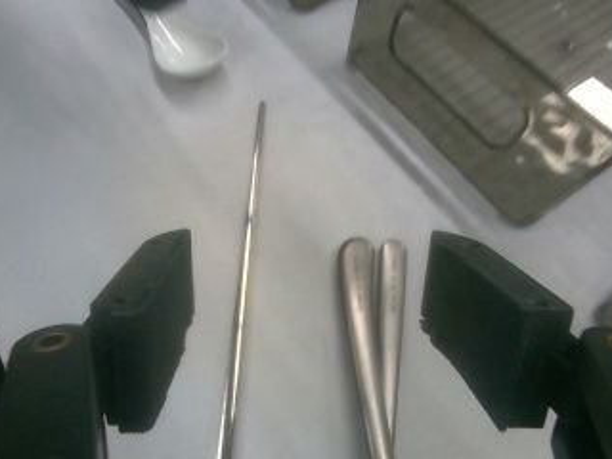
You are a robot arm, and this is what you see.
Prompt: From where this photo was taken, how far away is the point at [261, 199] in mm?
Response: 222 mm

Prompt: Camera-wise, the point at [100, 331] or the point at [171, 90], which is closer?
Response: the point at [100, 331]

Prompt: Compute the depth of the point at [241, 360] in camera coordinates. Give it in mm.
Response: 187 mm

Prompt: is the point at [194, 203] closer than 100 mm to the camera
(yes/no)
Response: no

Prompt: i need the depth for the point at [305, 299]
Give it in mm.
Response: 202 mm

